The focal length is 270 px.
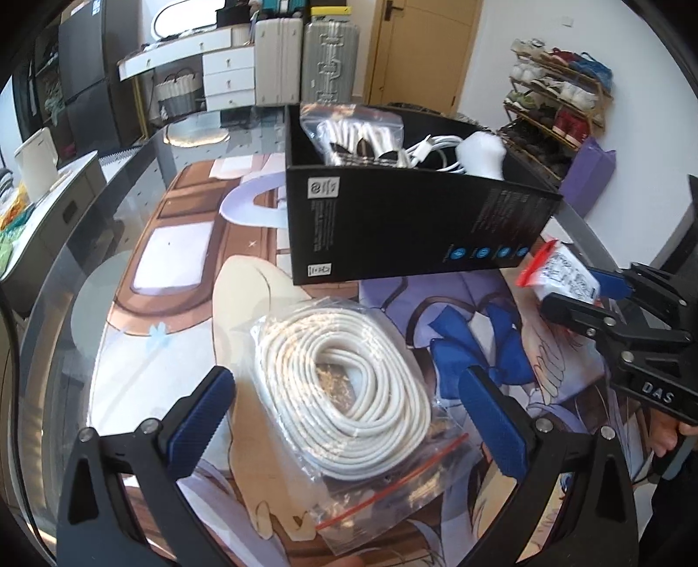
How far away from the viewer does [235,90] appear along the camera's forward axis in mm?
1292

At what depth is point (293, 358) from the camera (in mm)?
106

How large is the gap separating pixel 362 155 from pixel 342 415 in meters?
0.145

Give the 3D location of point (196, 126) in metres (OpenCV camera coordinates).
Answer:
(-0.272, -0.293, 0.358)

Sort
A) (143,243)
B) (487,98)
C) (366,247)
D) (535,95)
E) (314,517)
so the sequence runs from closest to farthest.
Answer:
(314,517) → (366,247) → (143,243) → (535,95) → (487,98)

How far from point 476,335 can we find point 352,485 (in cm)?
10.9

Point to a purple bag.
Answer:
(586,175)

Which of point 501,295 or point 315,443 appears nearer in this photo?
point 315,443

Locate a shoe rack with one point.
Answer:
(558,100)

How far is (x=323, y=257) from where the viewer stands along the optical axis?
140 mm

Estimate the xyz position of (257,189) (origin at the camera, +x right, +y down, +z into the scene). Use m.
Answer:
(-0.079, -0.088, 0.213)

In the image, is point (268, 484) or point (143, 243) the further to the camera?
point (143, 243)

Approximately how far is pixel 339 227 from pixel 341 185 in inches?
0.93

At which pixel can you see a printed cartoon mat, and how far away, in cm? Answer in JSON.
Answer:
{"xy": [183, 244], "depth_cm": 16.6}

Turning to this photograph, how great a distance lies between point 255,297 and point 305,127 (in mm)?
123

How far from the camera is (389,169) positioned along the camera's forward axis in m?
0.104

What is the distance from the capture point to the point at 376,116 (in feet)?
0.580

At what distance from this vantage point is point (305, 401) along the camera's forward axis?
3.78 inches

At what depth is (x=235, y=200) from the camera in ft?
0.662

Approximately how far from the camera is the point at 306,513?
83 mm
